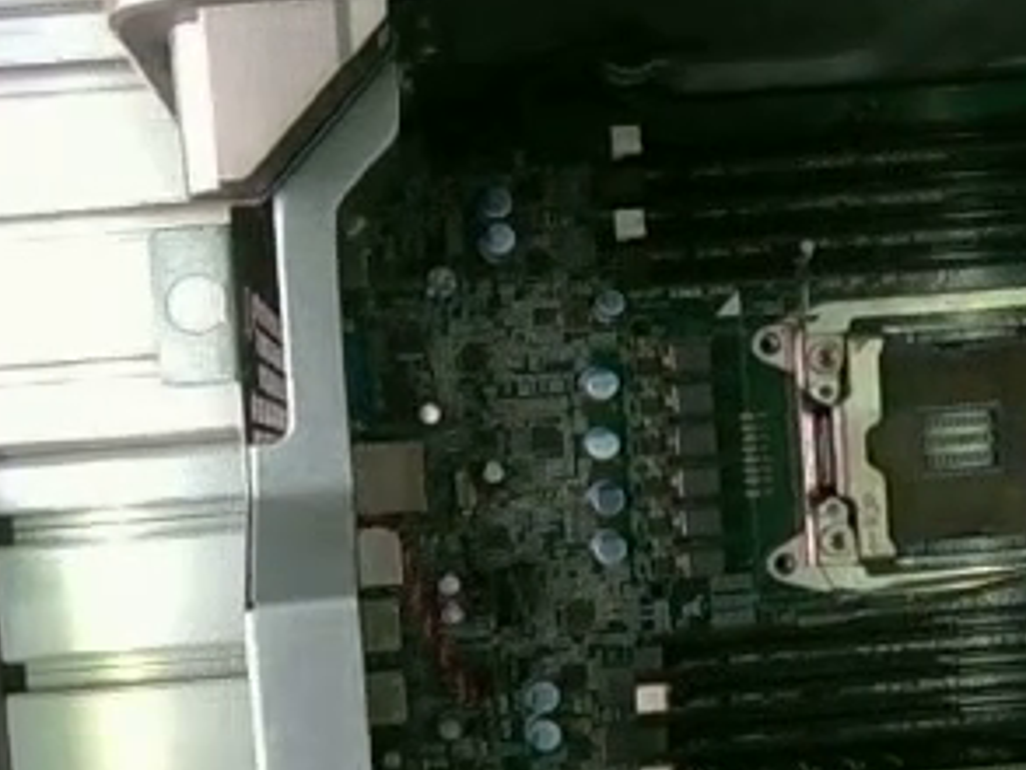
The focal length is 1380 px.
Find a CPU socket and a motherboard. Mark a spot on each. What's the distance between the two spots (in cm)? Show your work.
CPU socket: at (957, 414), depth ≈ 34.9 cm
Motherboard: at (926, 544), depth ≈ 35.0 cm
Difference in the image plane ≈ 3.4 cm
Depth difference = 35.0 - 34.9 = 0.1 cm
Distance = √(difference in the image plane² + depth difference²) = √(3.4² + 0.1²) = 3.4 cm
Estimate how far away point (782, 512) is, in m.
0.35
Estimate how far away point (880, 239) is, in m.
0.35
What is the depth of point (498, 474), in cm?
33.9
